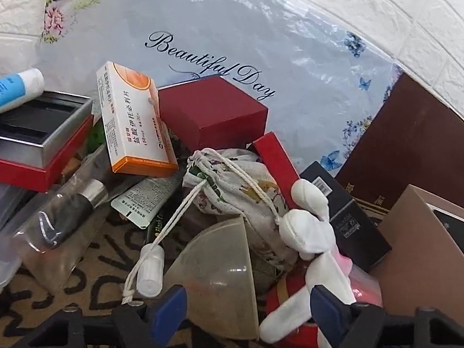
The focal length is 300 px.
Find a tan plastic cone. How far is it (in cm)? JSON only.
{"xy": [221, 280], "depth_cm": 17.7}
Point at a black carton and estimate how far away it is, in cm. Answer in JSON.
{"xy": [349, 215], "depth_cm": 28.0}
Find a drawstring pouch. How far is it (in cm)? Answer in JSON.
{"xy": [238, 187], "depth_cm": 20.5}
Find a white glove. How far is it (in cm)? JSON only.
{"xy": [309, 236], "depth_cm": 18.2}
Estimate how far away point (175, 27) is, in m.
0.286
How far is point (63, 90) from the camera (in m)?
0.301
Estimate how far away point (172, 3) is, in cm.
26.7
